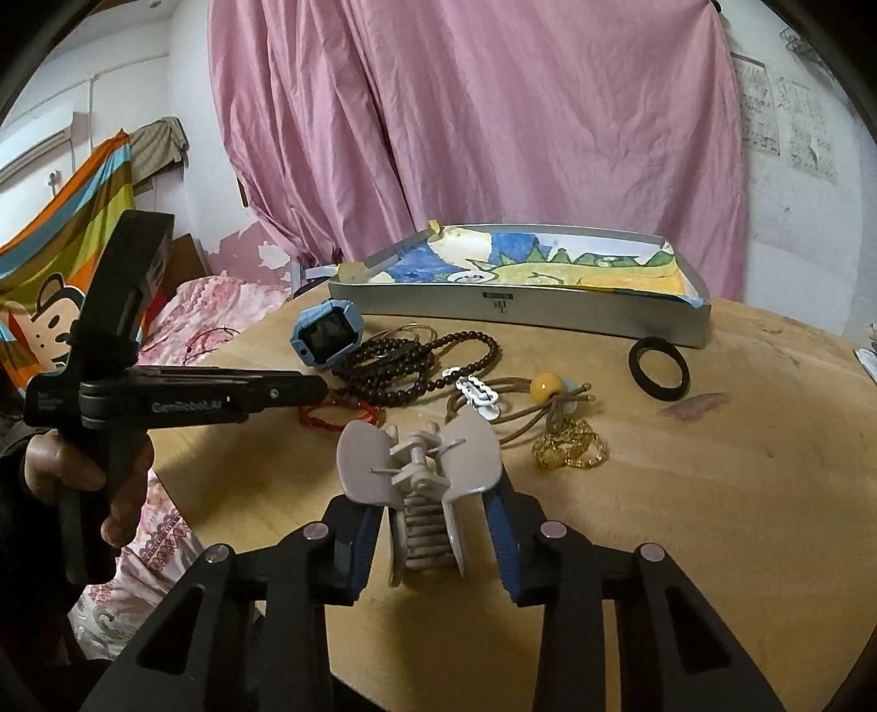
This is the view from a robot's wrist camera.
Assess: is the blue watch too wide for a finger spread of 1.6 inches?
Yes
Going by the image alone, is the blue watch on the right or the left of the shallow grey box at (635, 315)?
left
